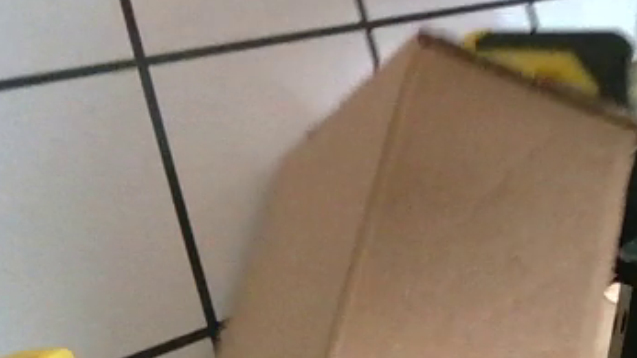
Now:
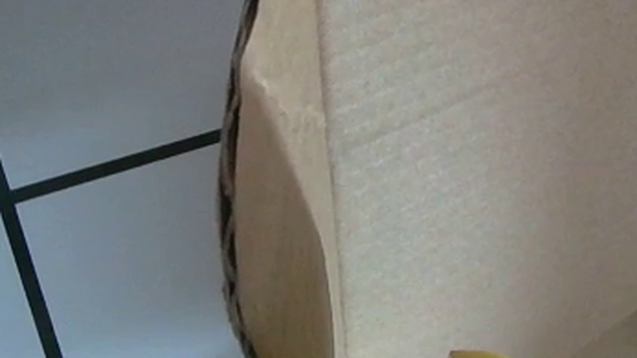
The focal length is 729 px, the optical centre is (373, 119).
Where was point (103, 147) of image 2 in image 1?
out of view
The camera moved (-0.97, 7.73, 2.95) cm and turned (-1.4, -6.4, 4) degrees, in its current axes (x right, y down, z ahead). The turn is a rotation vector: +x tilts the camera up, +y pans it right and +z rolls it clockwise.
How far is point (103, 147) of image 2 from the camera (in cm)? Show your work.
In image 1: out of view, so can't triangulate
Estimated depth ≈ 20.6 cm
